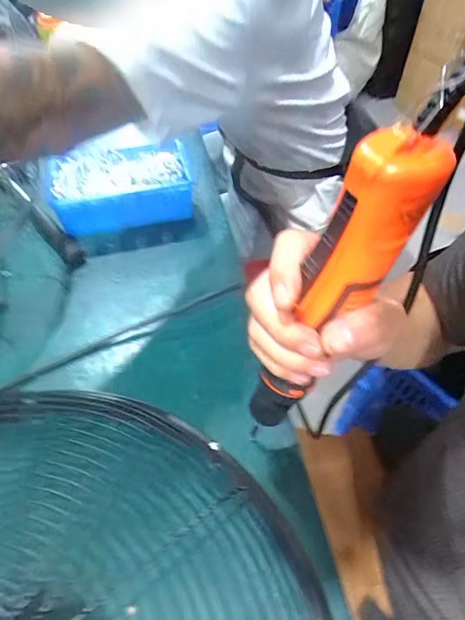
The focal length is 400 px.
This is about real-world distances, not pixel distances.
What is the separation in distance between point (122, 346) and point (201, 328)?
8.9cm

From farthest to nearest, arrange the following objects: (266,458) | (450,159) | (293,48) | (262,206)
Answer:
(262,206) → (293,48) → (266,458) → (450,159)

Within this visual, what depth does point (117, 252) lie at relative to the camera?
0.552 meters

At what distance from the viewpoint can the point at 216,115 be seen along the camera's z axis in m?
0.514

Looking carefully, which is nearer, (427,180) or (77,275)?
(427,180)

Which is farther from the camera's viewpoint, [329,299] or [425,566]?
[425,566]

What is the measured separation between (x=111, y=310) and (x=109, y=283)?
0.050 m

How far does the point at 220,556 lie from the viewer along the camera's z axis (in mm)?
312

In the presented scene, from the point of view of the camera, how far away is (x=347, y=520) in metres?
0.475

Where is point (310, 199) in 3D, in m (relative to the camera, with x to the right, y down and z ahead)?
(0.161, -0.229, 0.839)

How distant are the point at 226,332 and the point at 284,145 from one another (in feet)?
1.340

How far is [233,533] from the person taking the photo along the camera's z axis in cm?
32.1

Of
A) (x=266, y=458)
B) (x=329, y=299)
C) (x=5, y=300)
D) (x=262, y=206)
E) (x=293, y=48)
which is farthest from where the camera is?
(x=262, y=206)

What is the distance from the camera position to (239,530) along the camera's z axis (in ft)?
1.058

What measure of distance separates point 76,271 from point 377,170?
0.439 m

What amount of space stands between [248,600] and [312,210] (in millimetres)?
731

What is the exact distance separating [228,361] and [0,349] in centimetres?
25.2

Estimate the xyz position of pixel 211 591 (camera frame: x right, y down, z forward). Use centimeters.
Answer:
(-1.5, 20.8, 29.7)

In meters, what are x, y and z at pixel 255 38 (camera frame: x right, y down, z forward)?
(0.026, -0.306, 0.459)

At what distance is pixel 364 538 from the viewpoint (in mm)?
450

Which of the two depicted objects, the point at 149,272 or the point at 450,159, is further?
the point at 149,272

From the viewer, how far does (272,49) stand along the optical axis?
507mm

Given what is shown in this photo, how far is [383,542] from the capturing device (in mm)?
423
